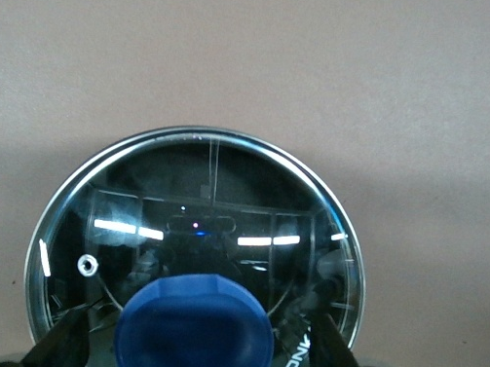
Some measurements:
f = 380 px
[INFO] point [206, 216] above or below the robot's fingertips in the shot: Above.
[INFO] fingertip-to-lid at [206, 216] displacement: Right: 0.2 cm, then up: 4.7 cm, then forward: 3.1 cm.
